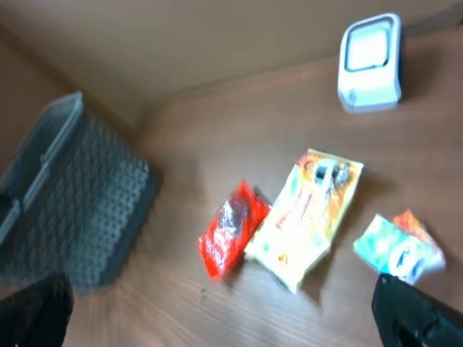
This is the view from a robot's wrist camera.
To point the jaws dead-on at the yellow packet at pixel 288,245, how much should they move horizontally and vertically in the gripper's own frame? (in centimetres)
Go 9.7 cm to the right and 22.5 cm down.
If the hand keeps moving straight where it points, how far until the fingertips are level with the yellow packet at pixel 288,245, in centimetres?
Something like 31.3 cm.
